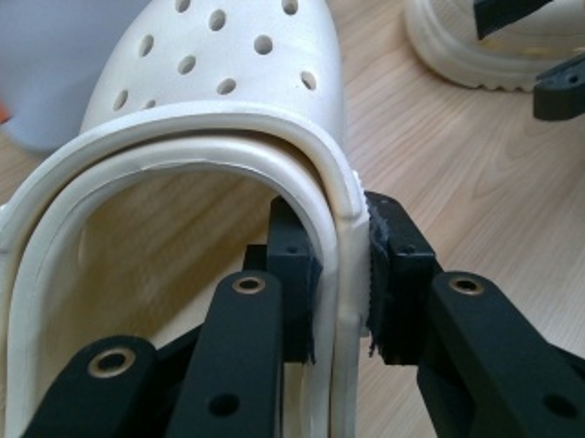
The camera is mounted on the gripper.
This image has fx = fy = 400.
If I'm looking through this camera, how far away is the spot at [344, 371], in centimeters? 8.7 centimeters.
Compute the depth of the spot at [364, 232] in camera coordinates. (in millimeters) 88 millimeters.
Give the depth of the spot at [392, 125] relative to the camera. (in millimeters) 262 millimeters.
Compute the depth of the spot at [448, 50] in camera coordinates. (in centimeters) 26.5 centimeters.
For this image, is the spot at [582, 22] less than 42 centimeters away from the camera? Yes.
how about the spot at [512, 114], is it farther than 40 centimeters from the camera No.
